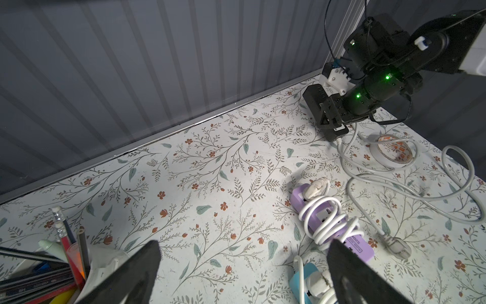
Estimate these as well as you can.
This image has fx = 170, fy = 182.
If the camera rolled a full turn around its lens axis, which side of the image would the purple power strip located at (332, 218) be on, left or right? right
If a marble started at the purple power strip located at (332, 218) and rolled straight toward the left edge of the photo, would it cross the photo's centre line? yes
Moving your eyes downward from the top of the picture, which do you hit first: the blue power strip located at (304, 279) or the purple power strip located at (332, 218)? the purple power strip
